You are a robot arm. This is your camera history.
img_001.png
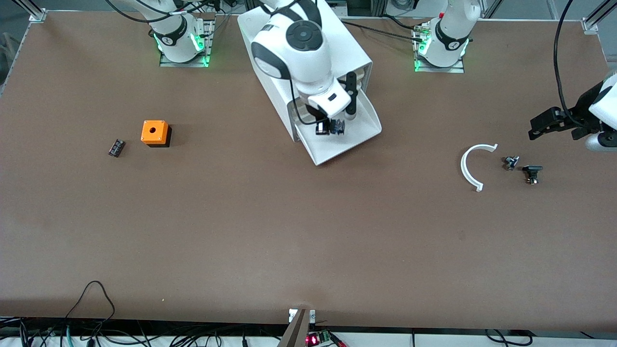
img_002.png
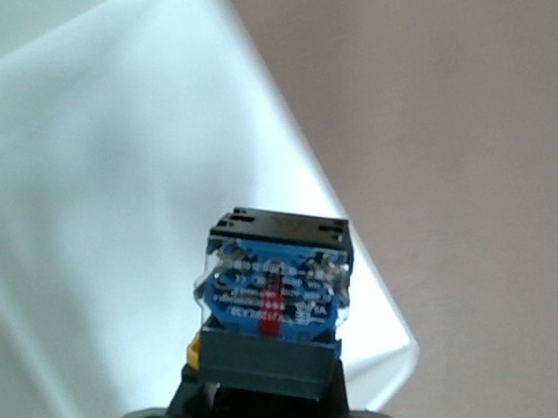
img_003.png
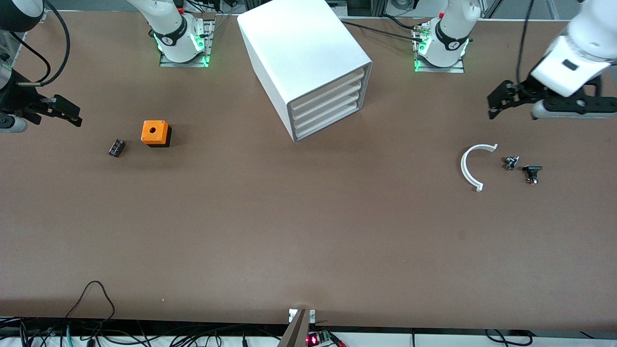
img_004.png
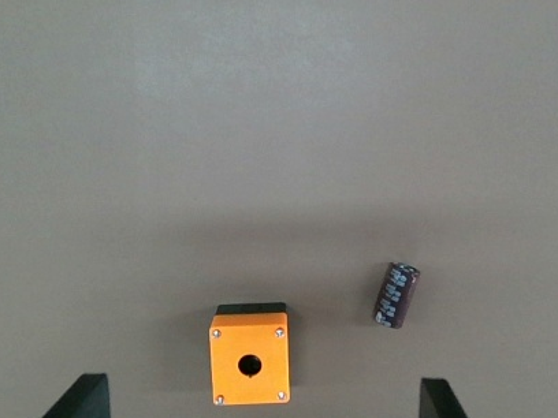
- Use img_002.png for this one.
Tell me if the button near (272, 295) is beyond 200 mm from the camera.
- no
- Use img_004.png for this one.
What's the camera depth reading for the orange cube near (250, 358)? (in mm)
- 511 mm
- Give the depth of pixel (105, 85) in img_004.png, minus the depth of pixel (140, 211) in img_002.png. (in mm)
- 212 mm
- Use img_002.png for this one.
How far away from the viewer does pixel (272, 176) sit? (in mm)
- 305 mm
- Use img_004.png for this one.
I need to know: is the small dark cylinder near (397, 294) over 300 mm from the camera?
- yes
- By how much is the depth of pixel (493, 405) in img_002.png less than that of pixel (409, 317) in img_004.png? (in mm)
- 182 mm
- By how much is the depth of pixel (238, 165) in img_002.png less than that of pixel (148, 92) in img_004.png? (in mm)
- 213 mm
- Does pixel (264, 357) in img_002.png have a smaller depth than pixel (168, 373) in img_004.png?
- yes
